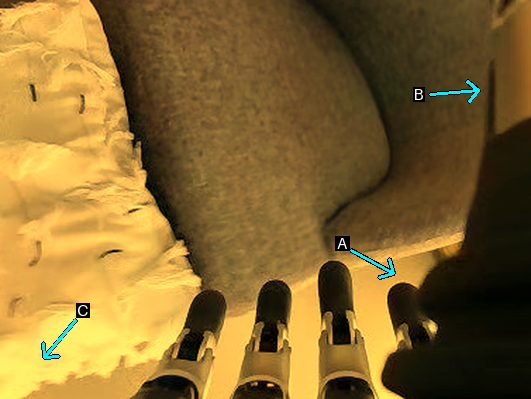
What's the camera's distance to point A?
approx. 1208 mm
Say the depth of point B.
approx. 663 mm
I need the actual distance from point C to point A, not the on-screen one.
approx. 992 mm
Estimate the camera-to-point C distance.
approx. 389 mm
